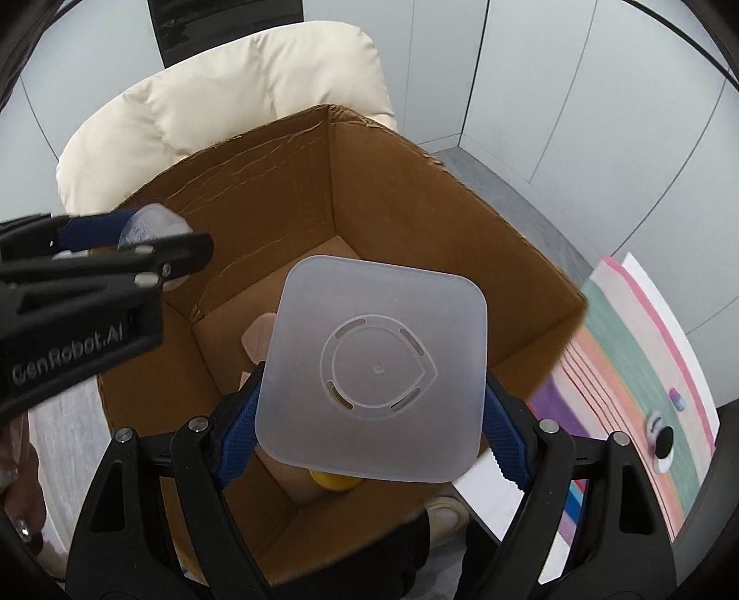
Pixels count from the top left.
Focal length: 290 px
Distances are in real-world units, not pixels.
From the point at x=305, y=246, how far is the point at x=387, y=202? 17.4cm
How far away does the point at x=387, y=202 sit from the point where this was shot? 27.2cm
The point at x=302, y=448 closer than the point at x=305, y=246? Yes
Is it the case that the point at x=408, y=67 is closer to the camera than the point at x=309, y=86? No
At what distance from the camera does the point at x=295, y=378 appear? 9.1cm
